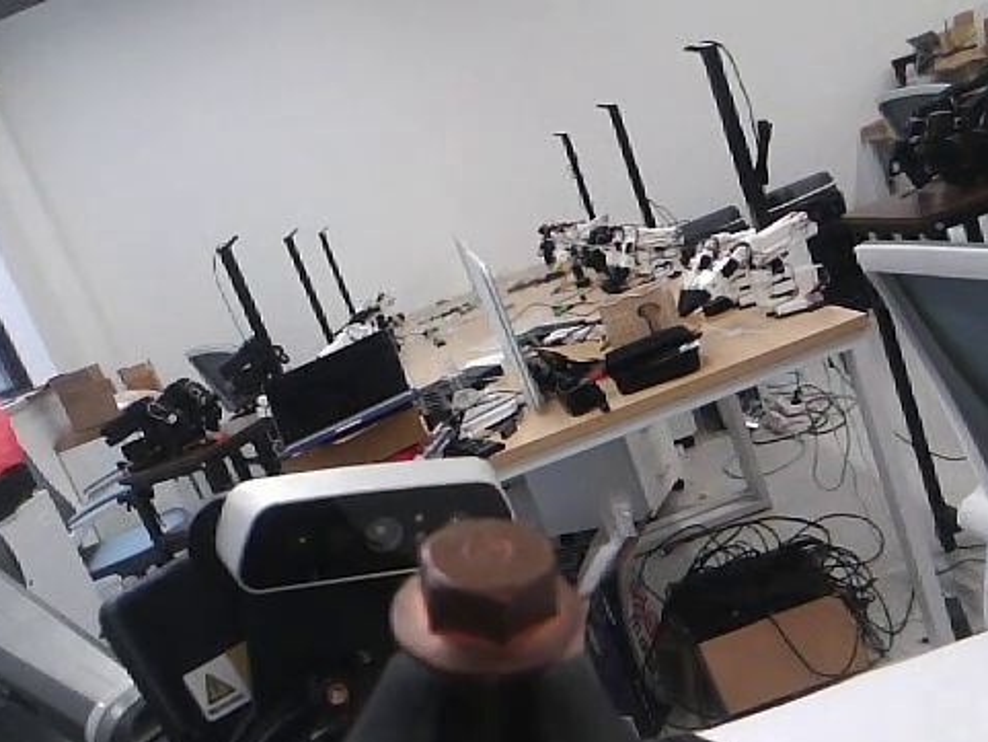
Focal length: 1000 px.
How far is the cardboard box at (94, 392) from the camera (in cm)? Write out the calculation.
True span: about 23.6 cm
Edges: (63, 409), (112, 383)
Apparent span = sqrt((112 - 63)^2 + (409 - 383)^2) = 55 px
Distance = focal length * true span / apparent span = 1000 * 23.6 / 55 = 429.1 cm
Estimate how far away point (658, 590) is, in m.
2.57
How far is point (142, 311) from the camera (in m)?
4.80
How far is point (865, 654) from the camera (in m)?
1.99
